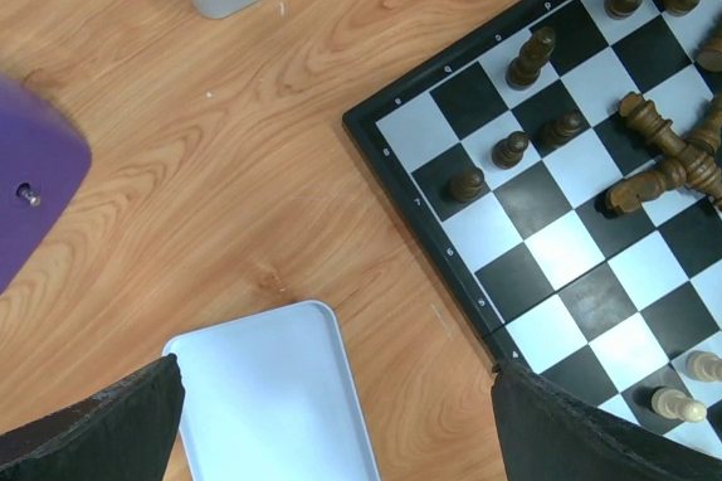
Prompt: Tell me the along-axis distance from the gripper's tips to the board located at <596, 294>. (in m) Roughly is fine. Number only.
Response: 0.11

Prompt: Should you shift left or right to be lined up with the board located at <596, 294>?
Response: right

